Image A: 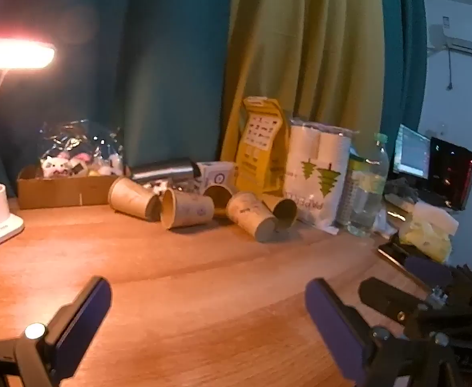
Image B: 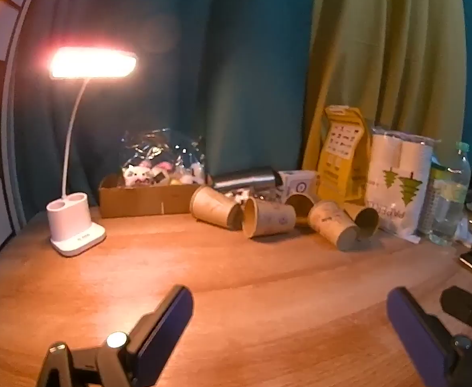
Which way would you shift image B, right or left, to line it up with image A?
left
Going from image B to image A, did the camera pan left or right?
right
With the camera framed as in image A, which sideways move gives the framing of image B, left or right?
left
